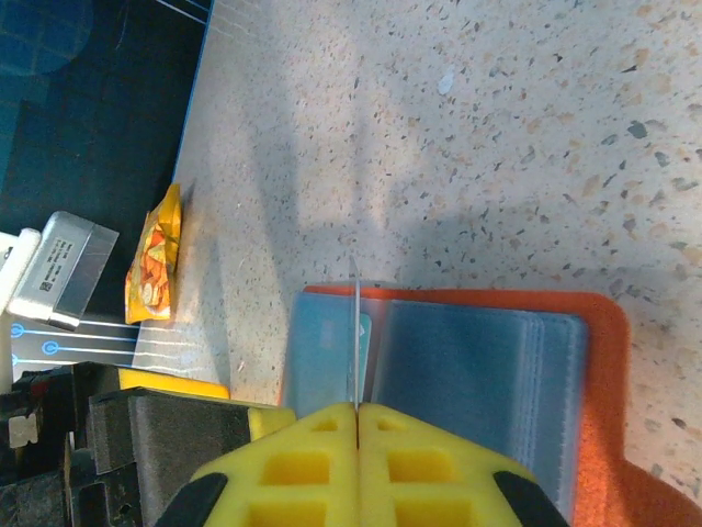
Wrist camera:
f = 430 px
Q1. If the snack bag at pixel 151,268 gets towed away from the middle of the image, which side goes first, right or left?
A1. left

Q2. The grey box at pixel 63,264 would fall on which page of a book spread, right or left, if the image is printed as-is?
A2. left

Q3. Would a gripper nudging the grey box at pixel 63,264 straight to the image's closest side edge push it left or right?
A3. left

